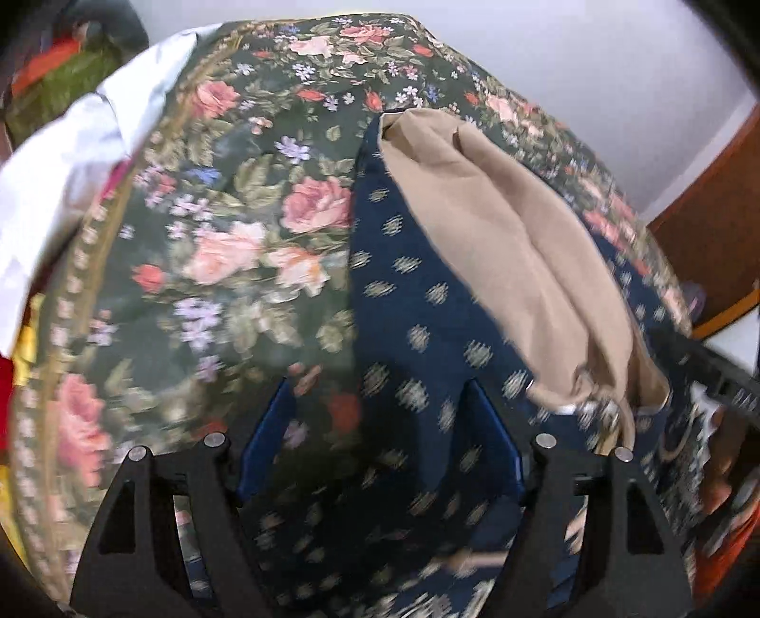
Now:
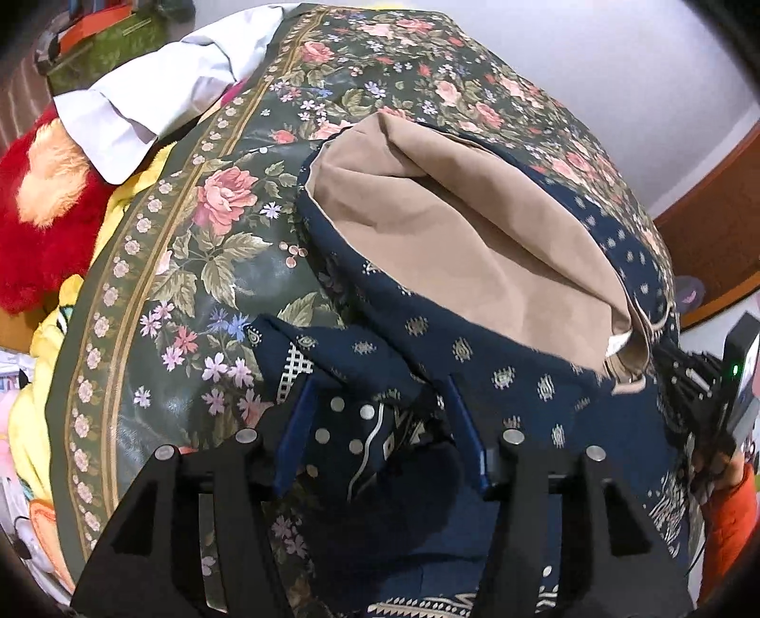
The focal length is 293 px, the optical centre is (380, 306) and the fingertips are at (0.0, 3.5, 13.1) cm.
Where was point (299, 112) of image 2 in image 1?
[167, 223]
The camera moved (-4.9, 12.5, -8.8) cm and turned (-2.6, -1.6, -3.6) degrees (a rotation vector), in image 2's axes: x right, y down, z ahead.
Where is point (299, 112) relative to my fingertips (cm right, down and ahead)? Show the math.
In image 1: (167, 223)
Lens distortion: too large to triangulate
Estimated depth: about 23.8 cm
Right of the camera: about -8.2 cm
Down from the camera: about -19.5 cm
Offset = (right, down, depth) - fingertips = (-8.2, -19.5, 23.8) - (0.0, 3.5, 13.1) = (-8.2, -23.0, 10.7) cm
Between the fingers? no
